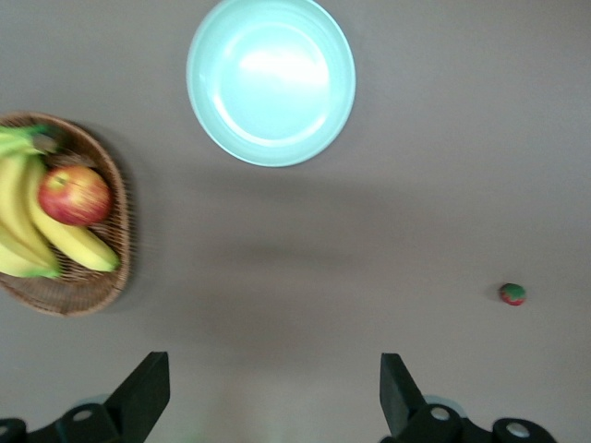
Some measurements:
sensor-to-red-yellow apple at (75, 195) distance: 41.7 centimeters
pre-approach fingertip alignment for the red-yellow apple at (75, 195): left 25.2 centimeters, up 7.5 centimeters
